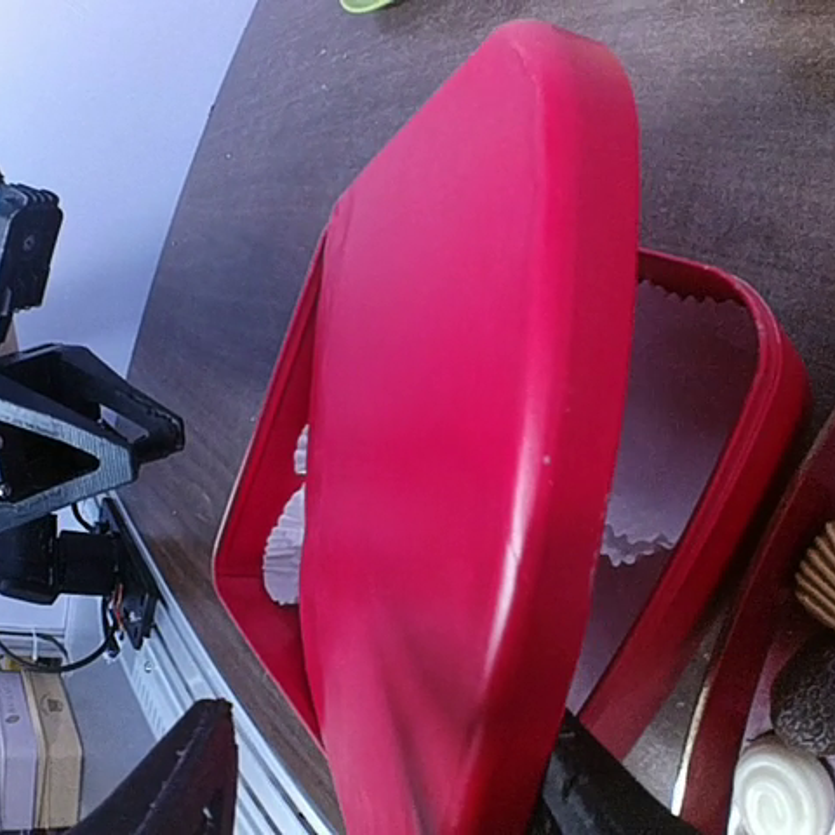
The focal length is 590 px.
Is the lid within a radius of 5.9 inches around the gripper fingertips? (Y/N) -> Y.
